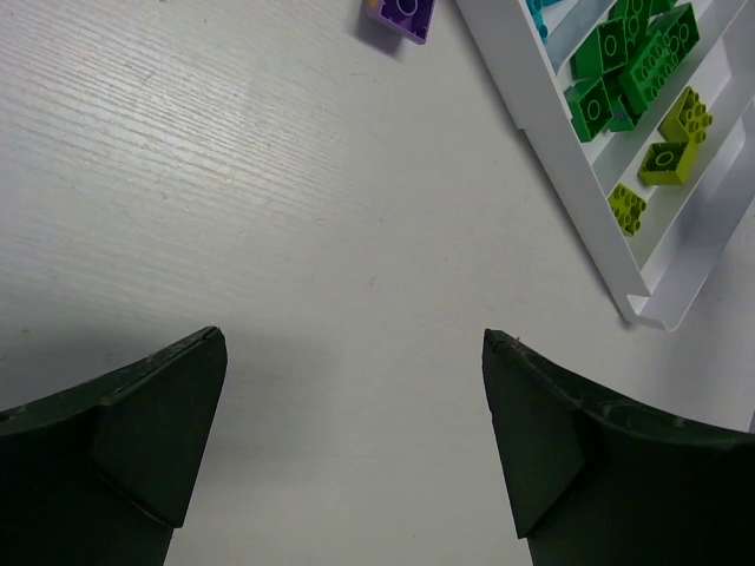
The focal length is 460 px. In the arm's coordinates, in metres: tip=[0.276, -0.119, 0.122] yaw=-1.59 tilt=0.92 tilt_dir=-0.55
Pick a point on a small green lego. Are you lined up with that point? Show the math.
Small green lego: pixel (669, 159)
Where the gripper would land, going straight down: (244, 296)
Error right in the picture: about 0.346 m
Error up in the picture: about 0.091 m
Picture right, in the arm's axes = (cos(yaw), sin(yaw)) = (cos(-1.59), sin(-1.59)) = (-0.019, -1.000)
Picture up, in the arm's axes = (-sin(yaw), cos(yaw)) = (1.000, -0.019)
Move = error right * picture right + error up * picture up = 0.346 * (-0.019, -1.000) + 0.091 * (1.000, -0.019) = (0.084, -0.348) m
New position = tip + move = (0.276, -0.119) + (0.084, -0.348) = (0.360, -0.467) m
Length of the move = sqrt(0.084^2 + (-0.348)^2) = 0.358 m
Lined up (within 0.02 m)? 0.358 >= 0.02, so no
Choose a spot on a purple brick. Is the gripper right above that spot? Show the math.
Purple brick: pixel (415, 24)
Where the gripper would land, going straight down: (244, 296)
Error right in the picture: about 0.088 m
Error up in the picture: about 0.144 m
Picture right, in the arm's axes = (cos(yaw), sin(yaw)) = (cos(-1.59), sin(-1.59)) = (-0.019, -1.000)
Picture up, in the arm's axes = (-sin(yaw), cos(yaw)) = (1.000, -0.019)
Move = error right * picture right + error up * picture up = 0.088 * (-0.019, -1.000) + 0.144 * (1.000, -0.019) = (0.142, -0.091) m
New position = tip + move = (0.276, -0.119) + (0.142, -0.091) = (0.418, -0.210) m
Length of the move = sqrt(0.142^2 + (-0.091)^2) = 0.169 m
Lined up (within 0.02 m)? 0.169 >= 0.02, so no
